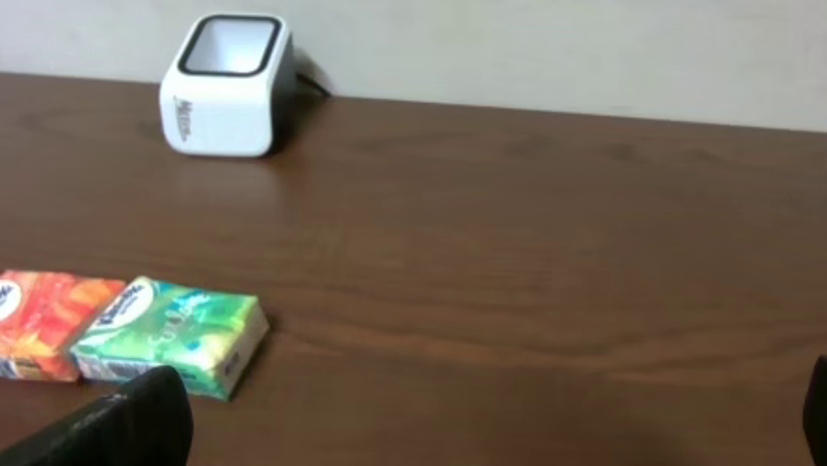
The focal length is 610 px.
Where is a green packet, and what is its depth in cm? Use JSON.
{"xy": [187, 328], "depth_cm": 28.6}
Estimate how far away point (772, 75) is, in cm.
56.1
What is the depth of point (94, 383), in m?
0.290
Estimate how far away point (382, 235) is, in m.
0.411
